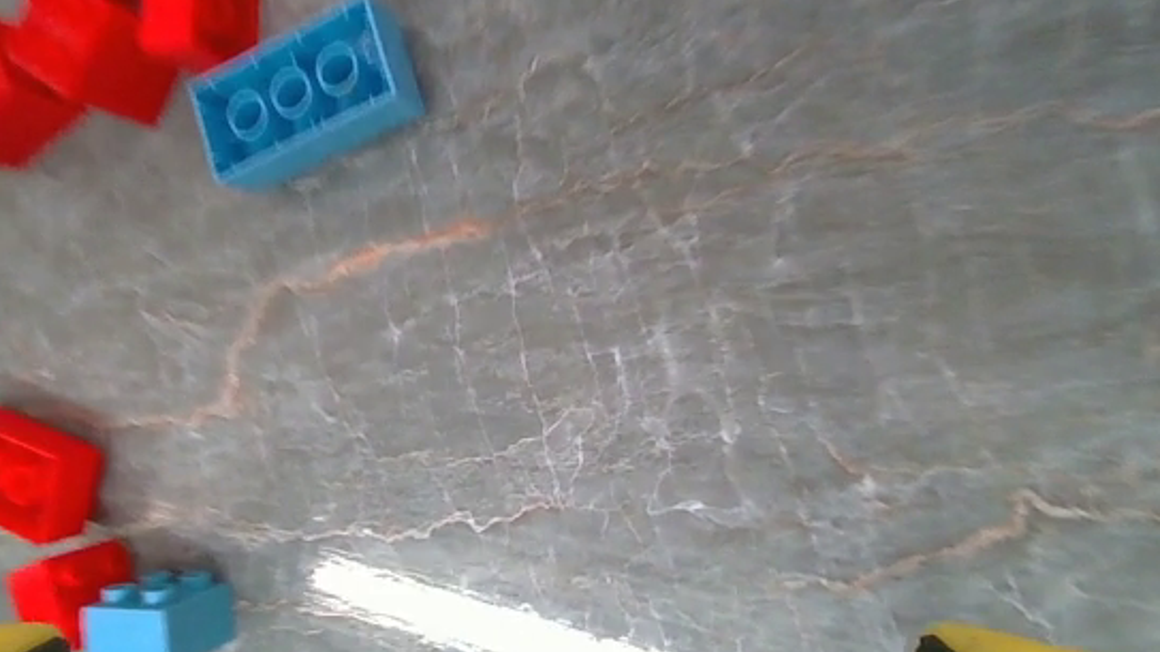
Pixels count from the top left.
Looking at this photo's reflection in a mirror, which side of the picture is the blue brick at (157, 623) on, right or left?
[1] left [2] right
[2]
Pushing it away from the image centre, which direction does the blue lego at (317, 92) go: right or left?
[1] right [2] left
[2]
